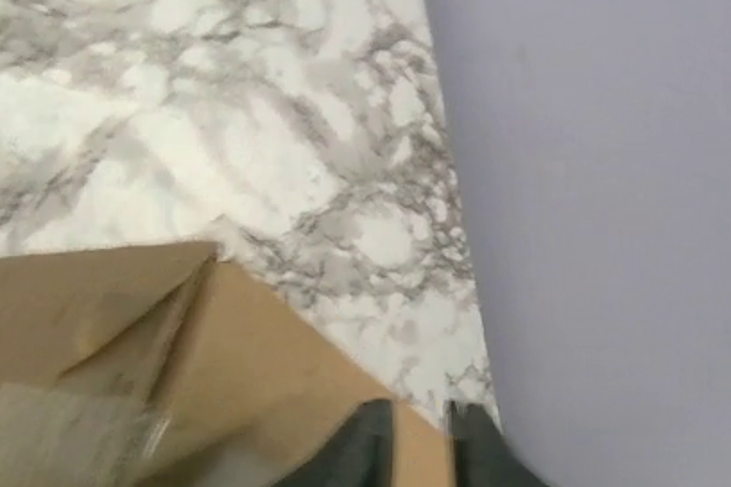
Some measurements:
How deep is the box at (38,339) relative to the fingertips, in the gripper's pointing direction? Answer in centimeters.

1.5

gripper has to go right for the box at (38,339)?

No.

